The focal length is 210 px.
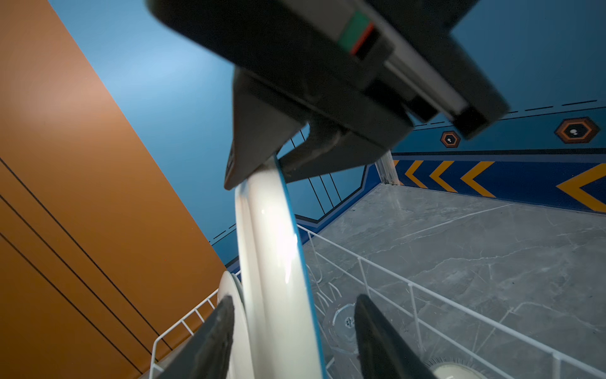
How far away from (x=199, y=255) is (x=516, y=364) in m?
0.576

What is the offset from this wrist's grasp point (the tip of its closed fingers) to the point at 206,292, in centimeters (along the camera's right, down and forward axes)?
(-23.2, 21.0, 46.1)

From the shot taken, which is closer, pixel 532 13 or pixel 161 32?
pixel 532 13

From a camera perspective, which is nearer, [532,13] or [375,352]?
[375,352]

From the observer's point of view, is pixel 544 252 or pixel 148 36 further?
pixel 148 36

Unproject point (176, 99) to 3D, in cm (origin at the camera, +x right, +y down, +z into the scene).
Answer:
(-27.0, -18.4, 48.1)

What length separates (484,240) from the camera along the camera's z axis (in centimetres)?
38.0

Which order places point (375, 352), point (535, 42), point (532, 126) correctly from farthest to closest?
1. point (532, 126)
2. point (535, 42)
3. point (375, 352)

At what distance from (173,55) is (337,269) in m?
0.578

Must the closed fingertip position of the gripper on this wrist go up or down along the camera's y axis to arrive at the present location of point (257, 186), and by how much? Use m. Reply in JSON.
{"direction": "up", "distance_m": 0.051}

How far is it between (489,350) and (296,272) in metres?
0.340

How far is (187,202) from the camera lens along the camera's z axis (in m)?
0.514

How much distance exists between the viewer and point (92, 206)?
0.439 m

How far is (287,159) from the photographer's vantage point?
0.093 meters

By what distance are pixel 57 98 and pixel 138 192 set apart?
20.9 cm

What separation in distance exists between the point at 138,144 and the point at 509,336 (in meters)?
0.685

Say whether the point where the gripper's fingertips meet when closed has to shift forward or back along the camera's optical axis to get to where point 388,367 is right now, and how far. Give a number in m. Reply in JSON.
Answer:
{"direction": "back", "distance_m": 0.027}

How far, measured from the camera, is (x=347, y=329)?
9.46 inches

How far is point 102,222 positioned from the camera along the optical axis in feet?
1.471

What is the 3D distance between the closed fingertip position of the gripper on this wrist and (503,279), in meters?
0.390

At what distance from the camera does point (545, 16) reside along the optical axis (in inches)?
12.81

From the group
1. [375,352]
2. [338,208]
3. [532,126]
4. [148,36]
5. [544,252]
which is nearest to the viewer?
[375,352]

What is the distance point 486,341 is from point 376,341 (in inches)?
12.41

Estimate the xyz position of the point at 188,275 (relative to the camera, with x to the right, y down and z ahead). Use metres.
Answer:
(-0.267, 0.209, 0.532)

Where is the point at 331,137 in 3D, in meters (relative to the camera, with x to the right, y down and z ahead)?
(0.012, -0.016, 0.073)

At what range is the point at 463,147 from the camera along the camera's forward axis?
1.689 feet

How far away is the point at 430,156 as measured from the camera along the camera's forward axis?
60.0cm
